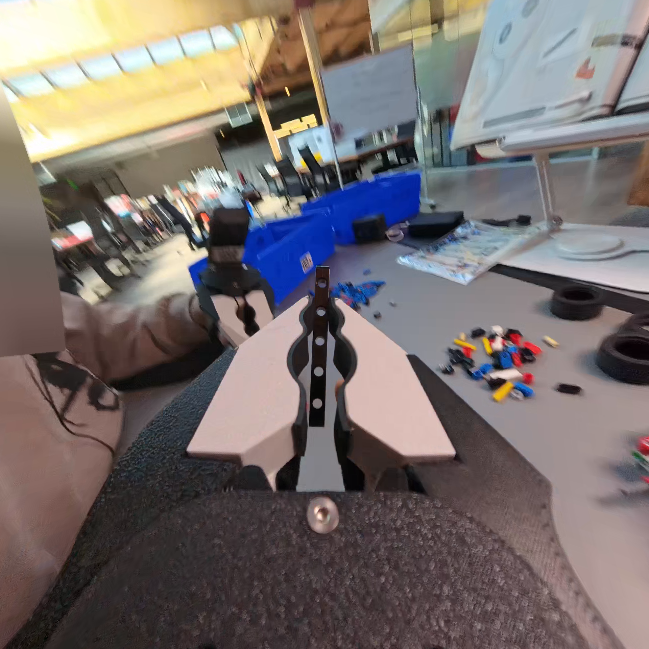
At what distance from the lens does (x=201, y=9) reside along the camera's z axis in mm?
3665

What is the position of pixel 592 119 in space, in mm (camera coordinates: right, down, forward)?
(283, -216, 288)

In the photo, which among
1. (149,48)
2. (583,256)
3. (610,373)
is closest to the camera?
(610,373)

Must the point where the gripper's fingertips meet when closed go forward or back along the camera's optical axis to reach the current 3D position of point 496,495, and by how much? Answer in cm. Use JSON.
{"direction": "back", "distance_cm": 9.6}

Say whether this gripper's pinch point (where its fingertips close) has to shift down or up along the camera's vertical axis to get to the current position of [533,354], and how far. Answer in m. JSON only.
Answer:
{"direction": "down", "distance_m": 0.043}

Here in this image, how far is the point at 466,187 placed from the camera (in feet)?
11.482

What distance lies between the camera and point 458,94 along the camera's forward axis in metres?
4.200

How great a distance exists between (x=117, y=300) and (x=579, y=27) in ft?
14.480

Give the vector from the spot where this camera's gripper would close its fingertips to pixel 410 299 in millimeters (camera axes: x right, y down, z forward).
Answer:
(130, -23, 259)

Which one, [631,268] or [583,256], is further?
[583,256]

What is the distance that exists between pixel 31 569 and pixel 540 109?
2.096ft

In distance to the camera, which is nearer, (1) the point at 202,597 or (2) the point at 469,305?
(1) the point at 202,597

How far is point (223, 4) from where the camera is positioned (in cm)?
372.3

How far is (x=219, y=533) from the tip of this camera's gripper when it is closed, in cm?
11.8

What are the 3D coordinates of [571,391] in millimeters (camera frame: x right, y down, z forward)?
(203, 55, 224)

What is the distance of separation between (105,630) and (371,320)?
37.5 centimetres

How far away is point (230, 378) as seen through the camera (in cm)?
8.4

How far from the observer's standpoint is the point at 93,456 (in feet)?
0.884

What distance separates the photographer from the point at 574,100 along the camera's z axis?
29.0cm

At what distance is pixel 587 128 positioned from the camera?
281 mm

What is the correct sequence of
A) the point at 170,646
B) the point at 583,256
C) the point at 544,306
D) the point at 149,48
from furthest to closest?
the point at 149,48 > the point at 583,256 > the point at 544,306 > the point at 170,646

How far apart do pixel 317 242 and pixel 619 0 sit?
0.481 meters

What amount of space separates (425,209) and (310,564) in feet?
12.767

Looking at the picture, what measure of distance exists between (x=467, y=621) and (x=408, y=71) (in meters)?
3.587

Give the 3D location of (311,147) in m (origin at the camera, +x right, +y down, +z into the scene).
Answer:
(-0.206, -2.879, 4.422)

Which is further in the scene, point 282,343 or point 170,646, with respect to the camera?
point 282,343

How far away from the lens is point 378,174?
11.446 ft
